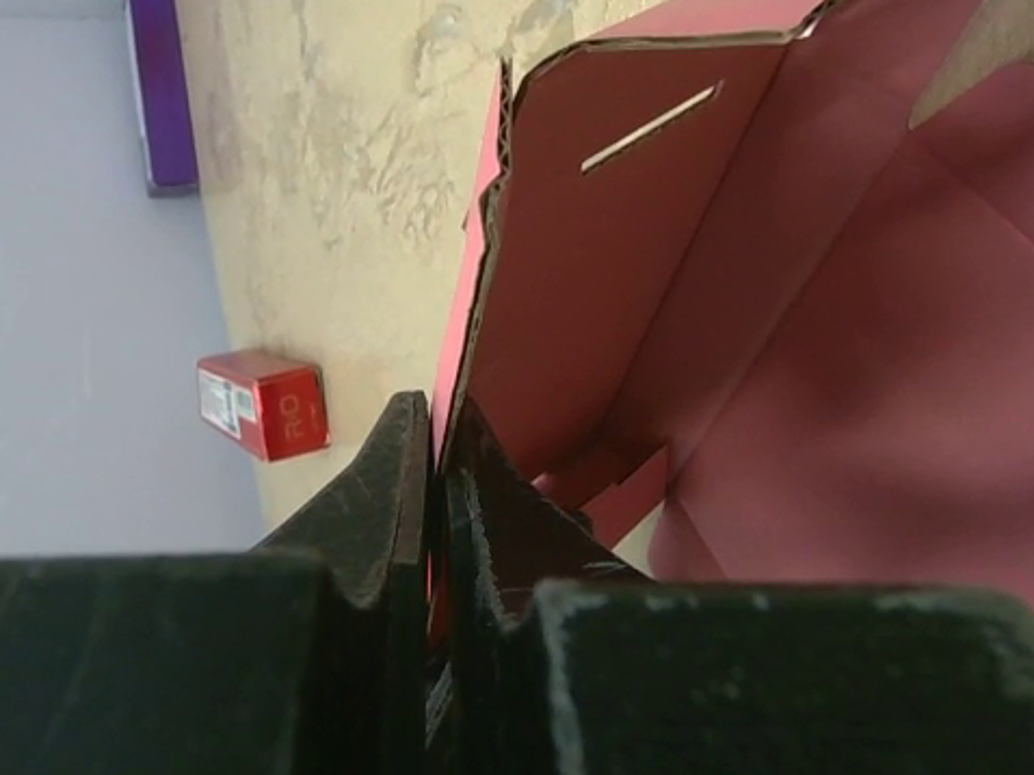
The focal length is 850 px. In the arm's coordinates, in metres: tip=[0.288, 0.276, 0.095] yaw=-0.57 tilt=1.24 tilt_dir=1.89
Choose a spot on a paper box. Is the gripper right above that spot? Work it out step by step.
Paper box: at (769, 310)
Spot straight below the gripper: (542, 400)
Offset right in the image ≈ 0.000 m
Offset up in the image ≈ 0.012 m
Image right, in the arm's axes = (cos(yaw), sin(yaw)) = (cos(-0.57), sin(-0.57)) = (0.842, -0.540)
Image up, in the arm's axes = (-sin(yaw), cos(yaw)) = (0.540, 0.842)
Move = offset right * image right + offset up * image up = 0.000 * (0.842, -0.540) + 0.012 * (0.540, 0.842) = (0.006, 0.010) m
Goal = tip + move = (0.288, 0.276) + (0.006, 0.010) = (0.294, 0.286) m
Distance to move = sqrt(0.006^2 + 0.010^2) = 0.012 m
Lined up (within 0.02 m)? 0.012 < 0.02, so yes
